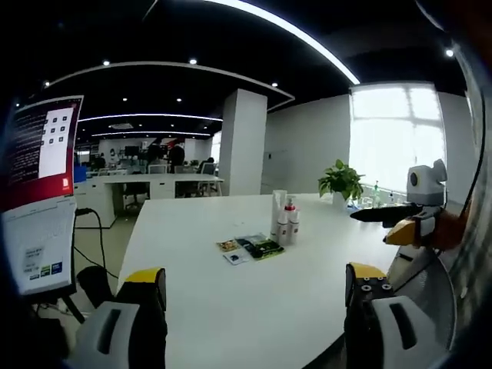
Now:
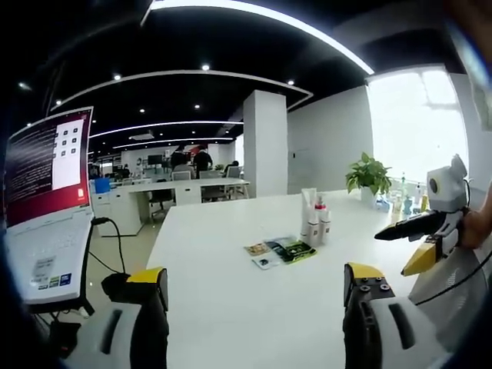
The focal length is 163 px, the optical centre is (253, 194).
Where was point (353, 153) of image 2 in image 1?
[327, 159]
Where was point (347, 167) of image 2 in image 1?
[321, 171]
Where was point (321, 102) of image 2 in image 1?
[302, 107]
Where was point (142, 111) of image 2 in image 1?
[125, 99]
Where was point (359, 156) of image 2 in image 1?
[333, 162]
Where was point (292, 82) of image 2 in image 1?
[276, 84]
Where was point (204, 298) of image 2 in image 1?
[179, 289]
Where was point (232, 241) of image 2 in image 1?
[205, 237]
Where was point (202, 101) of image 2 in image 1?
[185, 95]
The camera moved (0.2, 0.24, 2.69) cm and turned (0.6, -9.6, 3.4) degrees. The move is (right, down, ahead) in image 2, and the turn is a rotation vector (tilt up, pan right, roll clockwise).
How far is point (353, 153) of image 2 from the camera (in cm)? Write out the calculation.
In image 1: (327, 159)
Lens distortion: too large to triangulate
Estimated depth ≈ 236.5 cm
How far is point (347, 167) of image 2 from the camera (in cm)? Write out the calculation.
In image 1: (321, 171)
Lens distortion: too large to triangulate
Estimated depth ≈ 249.5 cm
